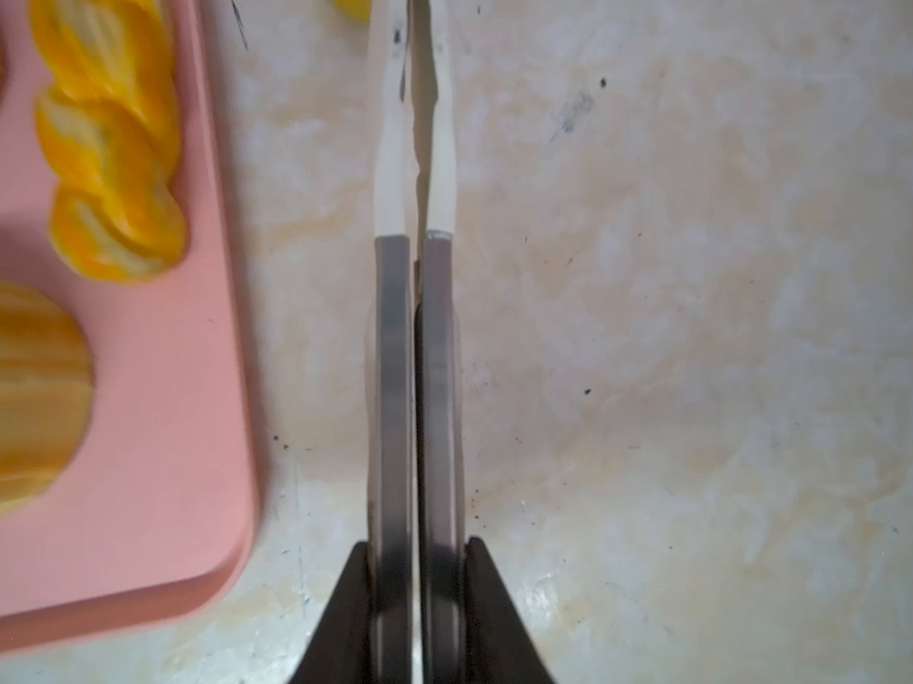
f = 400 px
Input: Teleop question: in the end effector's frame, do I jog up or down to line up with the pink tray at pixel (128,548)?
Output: down
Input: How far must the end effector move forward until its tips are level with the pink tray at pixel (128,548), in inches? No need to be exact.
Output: approximately 2 inches
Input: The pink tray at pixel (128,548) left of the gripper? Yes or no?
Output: yes
